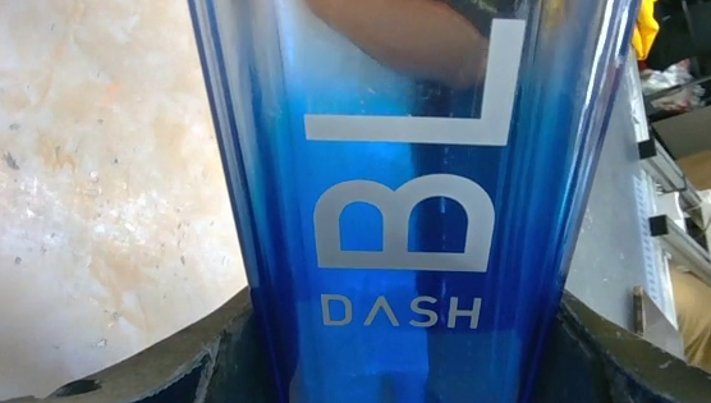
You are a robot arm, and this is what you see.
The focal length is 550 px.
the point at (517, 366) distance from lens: 4.1 inches.
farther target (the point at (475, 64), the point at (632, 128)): The point at (632, 128).
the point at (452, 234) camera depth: 3.5 inches.
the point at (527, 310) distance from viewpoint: 3.8 inches.
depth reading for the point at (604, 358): 3.2 inches.
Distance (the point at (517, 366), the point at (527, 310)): 0.6 inches.
